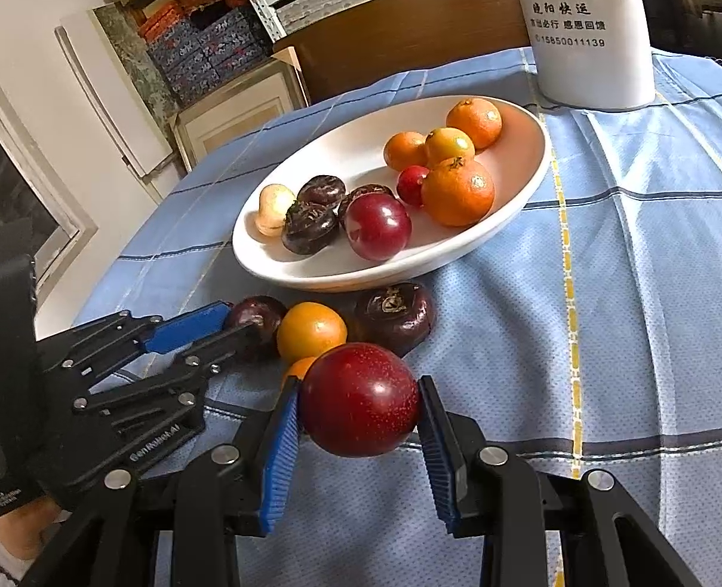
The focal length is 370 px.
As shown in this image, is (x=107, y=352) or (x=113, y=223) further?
(x=113, y=223)

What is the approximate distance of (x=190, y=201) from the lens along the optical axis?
20.37 inches

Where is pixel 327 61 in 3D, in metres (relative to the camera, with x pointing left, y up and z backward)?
(0.111, 0.765, -1.041)

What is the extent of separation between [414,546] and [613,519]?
0.314ft

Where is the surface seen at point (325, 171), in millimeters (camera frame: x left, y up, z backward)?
(36, 123, -356)

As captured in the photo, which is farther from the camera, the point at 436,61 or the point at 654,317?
the point at 436,61

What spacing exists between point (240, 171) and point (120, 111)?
1.141 meters

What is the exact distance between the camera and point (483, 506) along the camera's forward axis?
0.064 m

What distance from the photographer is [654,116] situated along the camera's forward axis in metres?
0.238

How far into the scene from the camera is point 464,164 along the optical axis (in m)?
0.203

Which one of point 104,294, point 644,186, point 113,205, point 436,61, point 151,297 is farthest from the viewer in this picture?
point 113,205

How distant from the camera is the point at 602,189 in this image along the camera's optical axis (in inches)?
8.09

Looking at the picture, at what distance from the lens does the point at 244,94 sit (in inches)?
45.01

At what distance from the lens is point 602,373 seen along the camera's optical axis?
0.447ft

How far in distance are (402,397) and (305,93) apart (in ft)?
4.069

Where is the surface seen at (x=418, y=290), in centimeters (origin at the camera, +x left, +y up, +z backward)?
(-3.0, 0.1, -19.0)

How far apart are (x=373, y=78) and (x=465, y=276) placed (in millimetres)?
1078

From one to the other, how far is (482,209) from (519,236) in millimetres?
30

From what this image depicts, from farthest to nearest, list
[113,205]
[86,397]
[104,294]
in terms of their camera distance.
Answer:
[113,205] → [104,294] → [86,397]

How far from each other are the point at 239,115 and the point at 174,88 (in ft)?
1.537

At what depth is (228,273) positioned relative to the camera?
32.1cm

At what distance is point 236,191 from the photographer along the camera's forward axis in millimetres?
461

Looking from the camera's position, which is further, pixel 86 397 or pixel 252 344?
pixel 252 344
